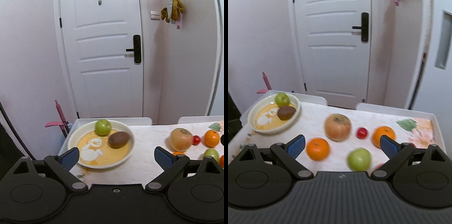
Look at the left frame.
How long do you think the brown kiwi at <119, 139> is?
a) 3.7 centimeters b) 6.9 centimeters
b) 6.9 centimeters
What's the grasp width for the brown kiwi at <119, 139>?
a) 2.7 centimeters b) 1.6 centimeters c) 7.7 centimeters d) 4.6 centimeters
d) 4.6 centimeters
Hey, how wide's the green apple at <102, 127>?
a) 3.6 centimeters b) 5.4 centimeters
b) 5.4 centimeters
Which has the lower depth value, the cream bowl at <129, 153> or the white door at <105, 60>?
a) the cream bowl b) the white door
a) the cream bowl
